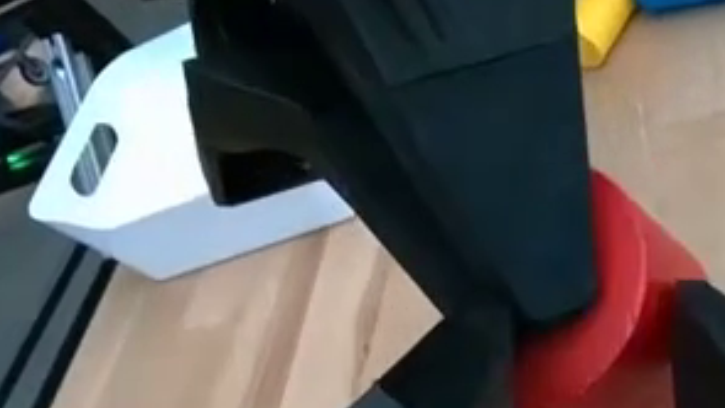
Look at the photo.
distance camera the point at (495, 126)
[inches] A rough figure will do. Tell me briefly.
Along the camera's viewing axis, the point at (495, 126) is 4 in out.
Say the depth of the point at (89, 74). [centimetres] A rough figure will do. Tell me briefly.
Looking through the camera, the point at (89, 74) is about 59 cm away.
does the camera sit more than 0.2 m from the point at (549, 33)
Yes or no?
No
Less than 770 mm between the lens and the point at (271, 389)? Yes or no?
Yes
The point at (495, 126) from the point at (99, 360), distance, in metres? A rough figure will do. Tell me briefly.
As the crow flies, the point at (495, 126) to the point at (99, 360) is 0.49 m.
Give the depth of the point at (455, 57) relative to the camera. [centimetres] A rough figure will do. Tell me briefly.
Measured from the camera, the point at (455, 57) is 10 cm away.
